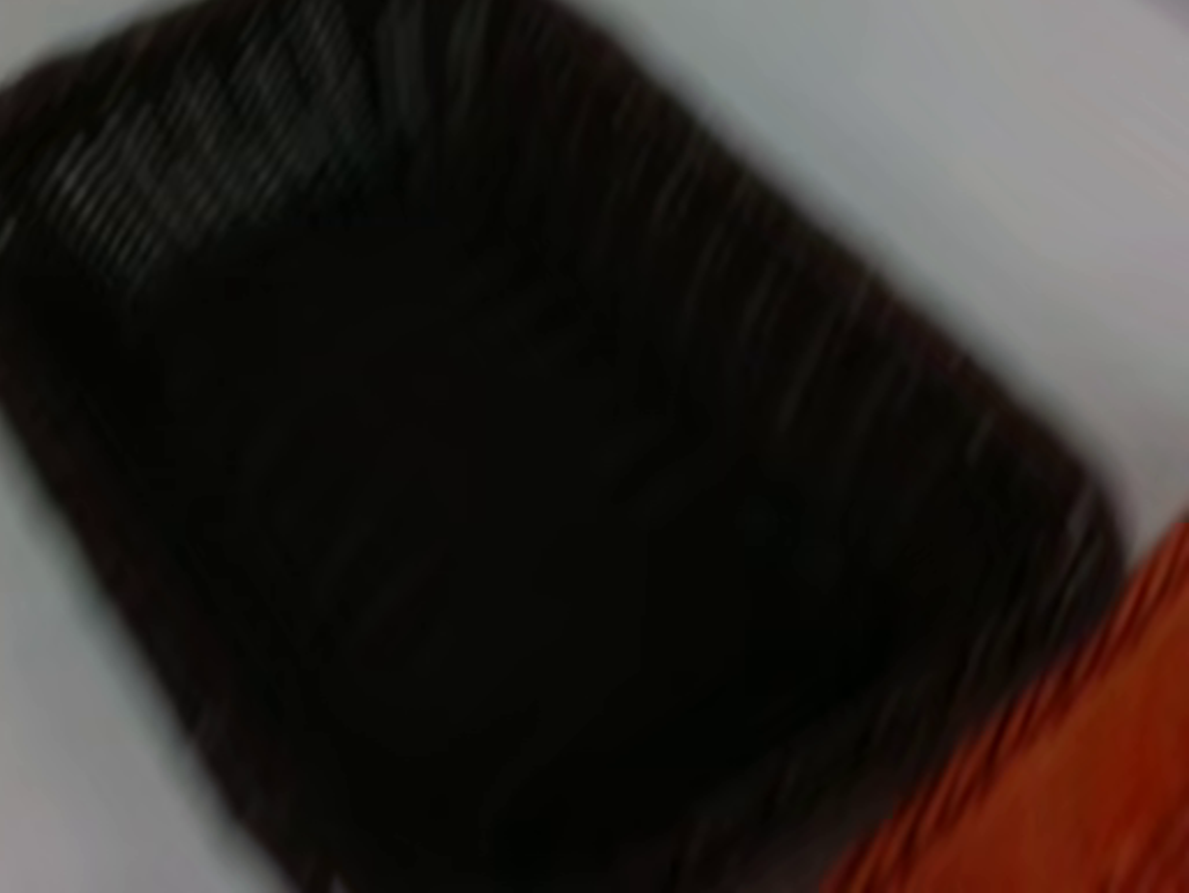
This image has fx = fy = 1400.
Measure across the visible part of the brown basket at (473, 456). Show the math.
Real span ≈ 20.5 cm
Opposite edges: (164, 692), (758, 172)
Span in the image = √((758 − 164)² + (692 − 172)²) = 789 px
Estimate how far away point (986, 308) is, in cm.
46.0
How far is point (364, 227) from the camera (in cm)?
48.8
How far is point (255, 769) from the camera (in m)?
0.301
